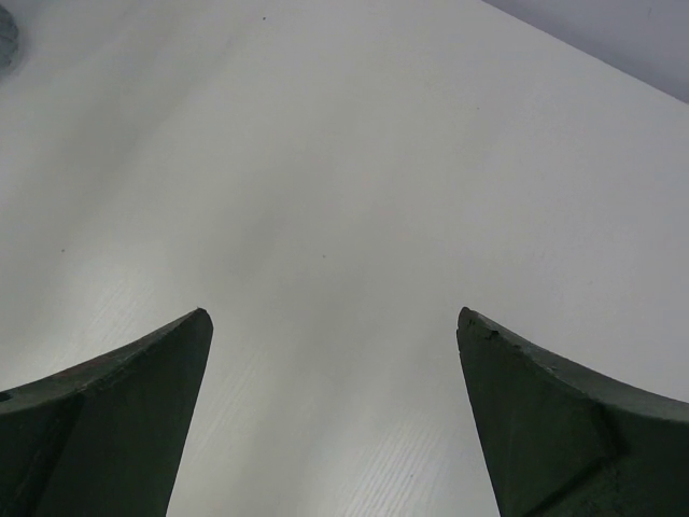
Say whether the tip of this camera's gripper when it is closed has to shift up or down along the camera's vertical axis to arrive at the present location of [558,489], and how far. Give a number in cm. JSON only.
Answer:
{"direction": "down", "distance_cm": 2.5}

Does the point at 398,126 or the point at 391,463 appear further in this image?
the point at 398,126

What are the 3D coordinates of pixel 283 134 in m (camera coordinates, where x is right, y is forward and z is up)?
(-0.062, 0.430, 0.131)

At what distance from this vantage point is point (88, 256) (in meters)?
0.39

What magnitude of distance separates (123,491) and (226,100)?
41.8 centimetres

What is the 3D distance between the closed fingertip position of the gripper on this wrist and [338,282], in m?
0.24

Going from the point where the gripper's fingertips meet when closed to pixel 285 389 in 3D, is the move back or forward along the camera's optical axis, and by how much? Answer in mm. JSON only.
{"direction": "forward", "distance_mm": 215}

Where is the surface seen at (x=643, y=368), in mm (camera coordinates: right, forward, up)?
(272, 379, -97)

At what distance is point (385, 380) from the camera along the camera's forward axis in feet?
1.21

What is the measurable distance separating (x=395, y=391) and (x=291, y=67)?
348mm

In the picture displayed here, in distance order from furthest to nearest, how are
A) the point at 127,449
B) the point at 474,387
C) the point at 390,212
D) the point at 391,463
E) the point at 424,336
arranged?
the point at 390,212
the point at 424,336
the point at 391,463
the point at 474,387
the point at 127,449

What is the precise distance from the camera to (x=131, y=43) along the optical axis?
45.3cm

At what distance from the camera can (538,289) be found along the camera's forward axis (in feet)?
1.30

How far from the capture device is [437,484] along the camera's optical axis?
1.145ft

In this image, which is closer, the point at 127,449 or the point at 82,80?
the point at 127,449

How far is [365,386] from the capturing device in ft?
1.21

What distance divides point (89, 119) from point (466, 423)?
46.9 centimetres

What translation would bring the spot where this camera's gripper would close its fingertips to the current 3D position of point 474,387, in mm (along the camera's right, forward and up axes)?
(44, -17, -19)

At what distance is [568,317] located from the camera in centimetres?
38.9

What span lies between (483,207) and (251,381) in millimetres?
274

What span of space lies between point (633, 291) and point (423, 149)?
0.801 feet

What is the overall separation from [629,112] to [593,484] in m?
0.50

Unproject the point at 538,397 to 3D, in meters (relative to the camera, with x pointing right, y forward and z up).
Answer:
(0.042, 0.090, -0.029)

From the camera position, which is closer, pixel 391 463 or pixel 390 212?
pixel 391 463

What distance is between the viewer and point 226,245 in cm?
39.7

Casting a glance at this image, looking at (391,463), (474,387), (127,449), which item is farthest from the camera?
(391,463)

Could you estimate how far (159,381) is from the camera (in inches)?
4.17
